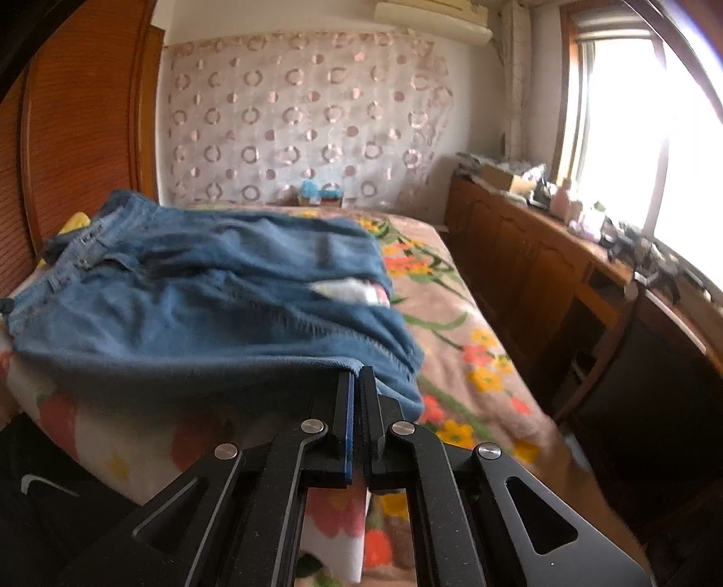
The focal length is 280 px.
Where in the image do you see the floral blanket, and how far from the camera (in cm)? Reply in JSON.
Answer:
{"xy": [452, 325], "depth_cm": 69.9}

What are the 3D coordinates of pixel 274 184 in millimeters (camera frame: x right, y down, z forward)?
(-616, -891, 1969)

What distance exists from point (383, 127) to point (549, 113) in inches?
48.05

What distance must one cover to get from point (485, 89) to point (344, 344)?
241.7cm

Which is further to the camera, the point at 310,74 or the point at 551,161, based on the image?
the point at 310,74

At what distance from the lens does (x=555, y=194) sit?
115.7 centimetres

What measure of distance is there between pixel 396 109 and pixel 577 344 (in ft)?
6.185

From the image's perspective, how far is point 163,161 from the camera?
171.2 centimetres

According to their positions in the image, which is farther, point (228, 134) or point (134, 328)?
point (228, 134)

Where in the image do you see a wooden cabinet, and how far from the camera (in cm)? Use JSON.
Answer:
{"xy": [542, 280], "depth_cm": 104.2}

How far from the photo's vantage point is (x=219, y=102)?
5.030 feet

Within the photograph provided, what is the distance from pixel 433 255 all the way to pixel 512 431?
80.5 centimetres

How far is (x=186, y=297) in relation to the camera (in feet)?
0.790

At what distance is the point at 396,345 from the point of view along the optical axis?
23.2cm

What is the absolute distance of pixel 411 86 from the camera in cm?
156.9

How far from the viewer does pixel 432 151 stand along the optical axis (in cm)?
185.5

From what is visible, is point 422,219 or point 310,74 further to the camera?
point 422,219

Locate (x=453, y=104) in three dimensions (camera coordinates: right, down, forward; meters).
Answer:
(0.758, -1.495, 1.650)

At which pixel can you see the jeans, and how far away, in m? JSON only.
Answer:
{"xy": [204, 307], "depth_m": 0.234}

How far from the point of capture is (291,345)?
0.684 ft
